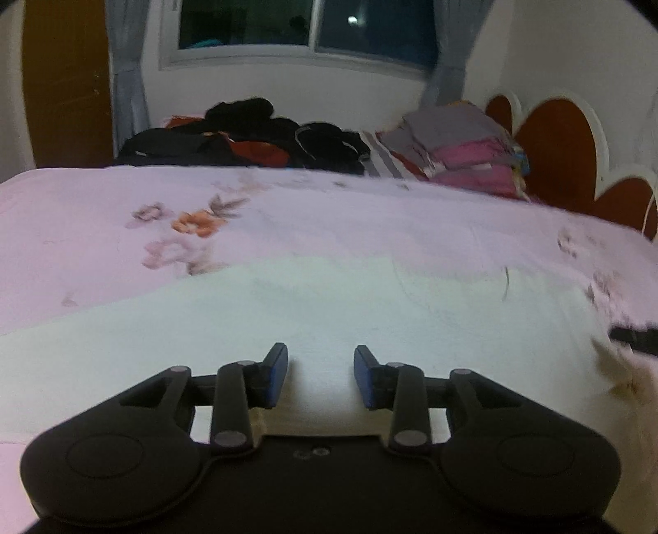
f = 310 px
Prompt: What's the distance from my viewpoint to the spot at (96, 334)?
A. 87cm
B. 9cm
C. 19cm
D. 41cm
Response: C.

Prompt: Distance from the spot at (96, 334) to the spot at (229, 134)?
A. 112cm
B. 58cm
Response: A.

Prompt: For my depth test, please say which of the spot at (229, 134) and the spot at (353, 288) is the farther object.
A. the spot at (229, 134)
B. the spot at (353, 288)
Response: A.

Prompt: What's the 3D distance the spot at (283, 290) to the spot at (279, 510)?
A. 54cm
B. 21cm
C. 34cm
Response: B.

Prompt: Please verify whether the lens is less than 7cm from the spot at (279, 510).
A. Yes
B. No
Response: A.

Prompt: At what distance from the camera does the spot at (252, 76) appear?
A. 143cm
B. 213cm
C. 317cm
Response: A.

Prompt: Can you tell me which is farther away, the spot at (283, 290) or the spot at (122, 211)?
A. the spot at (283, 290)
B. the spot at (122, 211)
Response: B.

